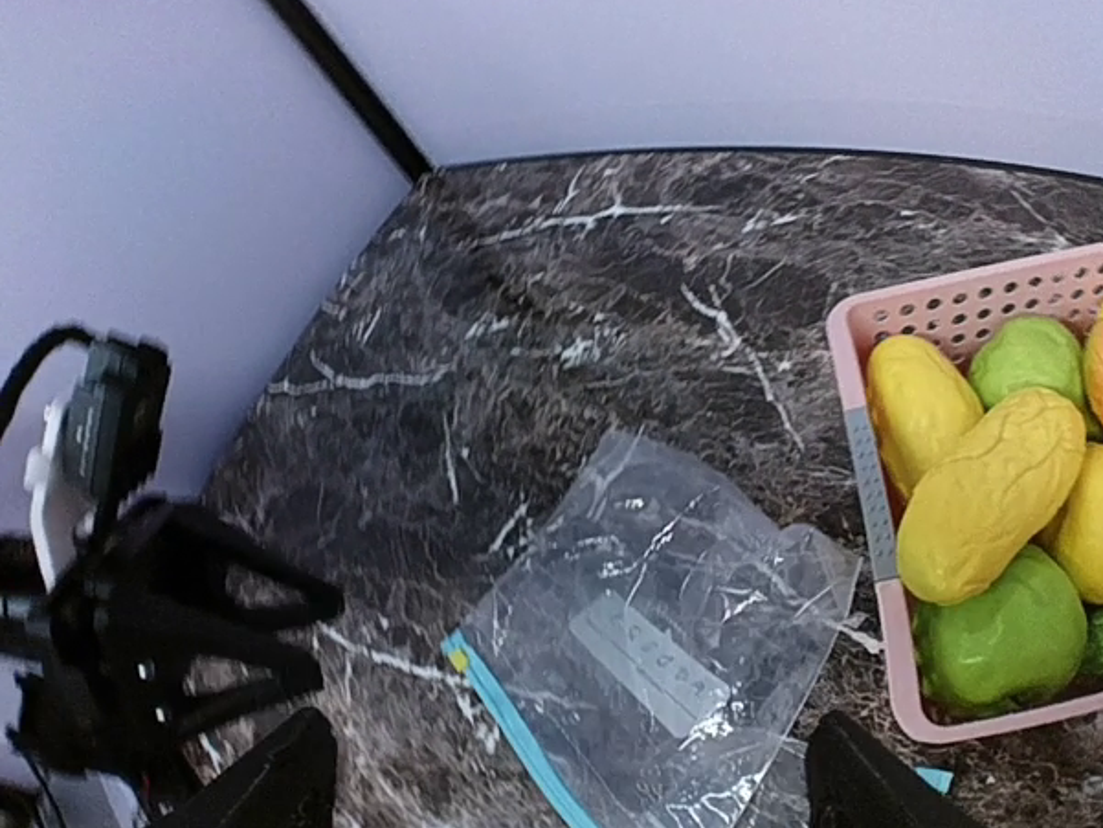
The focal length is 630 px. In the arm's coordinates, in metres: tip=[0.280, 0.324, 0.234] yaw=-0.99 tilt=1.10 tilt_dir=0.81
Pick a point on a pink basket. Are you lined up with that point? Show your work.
Pink basket: pixel (957, 311)
Spot straight below the gripper: (763, 783)
Error right in the image ≈ 0.146 m
Error up in the image ≈ 0.199 m
Image right, in the arm's axes = (cos(yaw), sin(yaw)) = (cos(-0.99), sin(-0.99)) = (0.549, -0.836)
Image up, in the arm's axes = (-sin(yaw), cos(yaw)) = (0.836, 0.549)
Move = error right × image right + error up × image up = 0.146 × (0.549, -0.836) + 0.199 × (0.836, 0.549) = (0.247, -0.013) m
Goal = tip + move = (0.280, 0.324) + (0.247, -0.013) = (0.527, 0.311) m
Length of the move = √(0.247² + (-0.013)²) = 0.247 m
Lined up (within 0.02 m)? 0.247 ≥ 0.02, so no
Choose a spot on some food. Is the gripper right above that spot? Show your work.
Food: pixel (1004, 481)
Spot straight below the gripper: (763, 783)
Error right in the image ≈ 0.118 m
Error up in the image ≈ 0.082 m
Image right, in the arm's axes = (cos(yaw), sin(yaw)) = (cos(-0.99), sin(-0.99)) = (0.549, -0.836)
Image up, in the arm's axes = (-sin(yaw), cos(yaw)) = (0.836, 0.549)
Move = error right × image right + error up × image up = 0.118 × (0.549, -0.836) + 0.082 × (0.836, 0.549) = (0.133, -0.054) m
Goal = tip + move = (0.280, 0.324) + (0.133, -0.054) = (0.413, 0.270) m
Length of the move = √(0.133² + (-0.054)²) = 0.144 m
Lined up (within 0.02 m)? 0.144 ≥ 0.02, so no
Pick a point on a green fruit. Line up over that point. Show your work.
Green fruit: pixel (997, 652)
Spot straight below the gripper: (763, 783)
Error right in the image ≈ 0.105 m
Error up in the image ≈ 0.028 m
Image right, in the arm's axes = (cos(yaw), sin(yaw)) = (cos(-0.99), sin(-0.99)) = (0.549, -0.836)
Image up, in the arm's axes = (-sin(yaw), cos(yaw)) = (0.836, 0.549)
Move = error right × image right + error up × image up = 0.105 × (0.549, -0.836) + 0.028 × (0.836, 0.549) = (0.081, -0.072) m
Goal = tip + move = (0.280, 0.324) + (0.081, -0.072) = (0.361, 0.252) m
Length of the move = √(0.081² + (-0.072)²) = 0.108 m
Lined up to begin with (within 0.02 m)? 0.108 ≥ 0.02, so no
